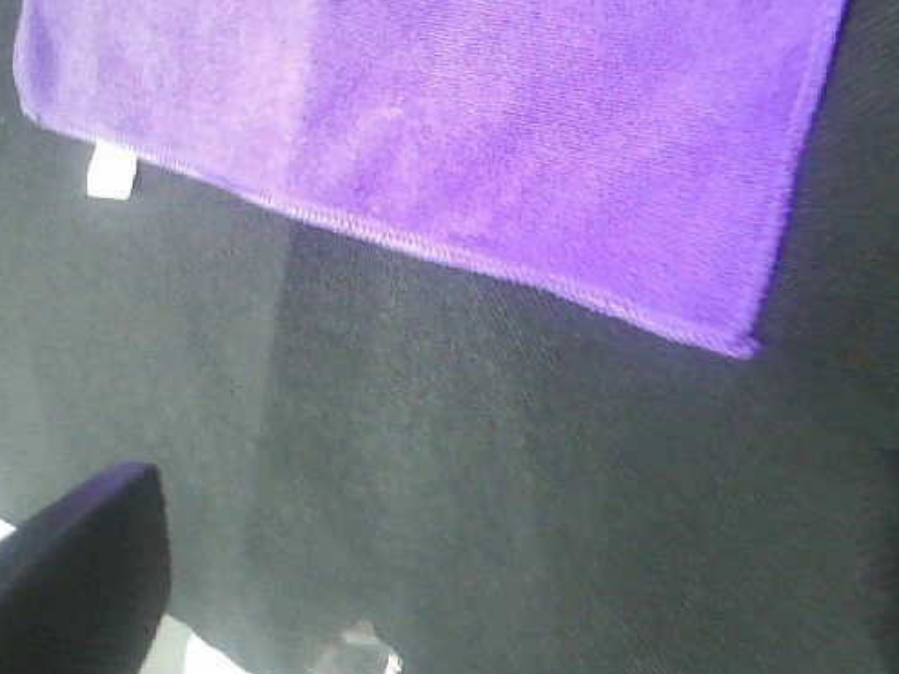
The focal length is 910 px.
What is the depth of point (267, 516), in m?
0.334
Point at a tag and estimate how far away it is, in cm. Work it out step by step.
Position in the image: (109, 169)
Endpoints: (105, 198), (117, 145)
Size in pixels = sqrt((117 - 105)^2 + (198 - 145)^2) = 54 px
Real size: about 2.2 cm
Distance = focal length * real size / size in pixels = 910 * 2.2 / 54 = 37.1 cm
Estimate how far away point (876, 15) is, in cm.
20.4
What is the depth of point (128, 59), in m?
0.337
